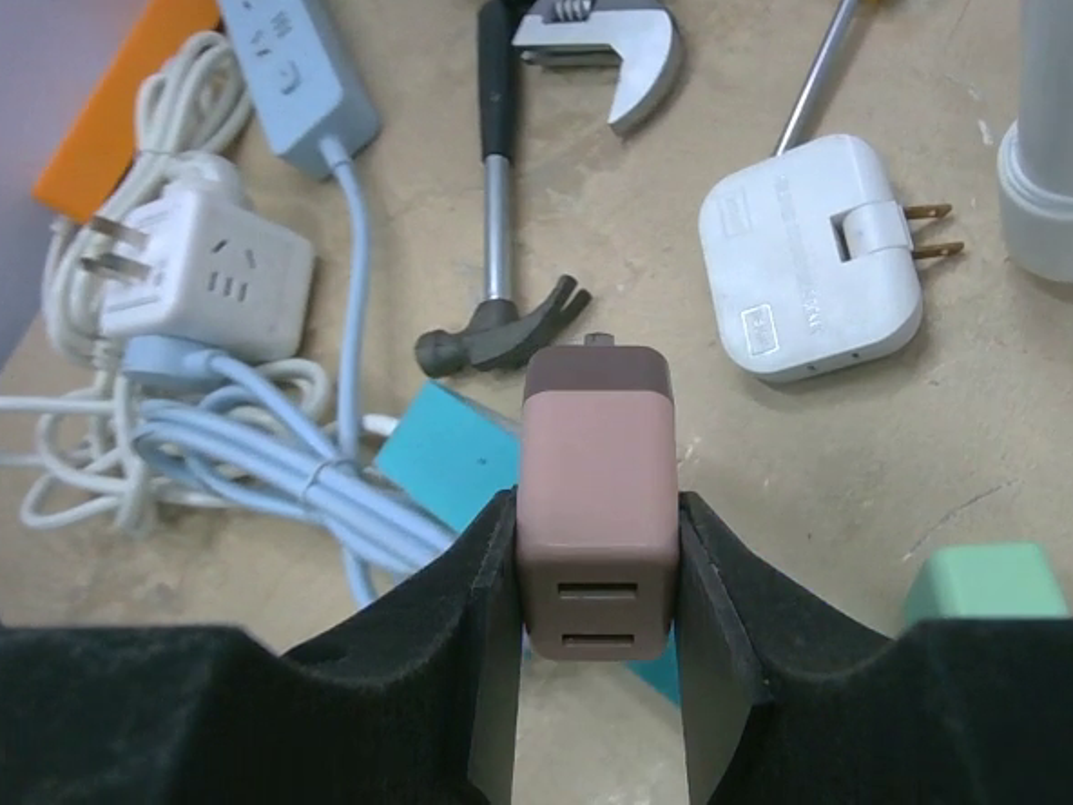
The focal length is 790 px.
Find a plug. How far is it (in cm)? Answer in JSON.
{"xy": [203, 269], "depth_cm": 29.6}
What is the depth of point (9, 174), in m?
0.438
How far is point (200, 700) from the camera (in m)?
0.032
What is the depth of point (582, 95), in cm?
30.8
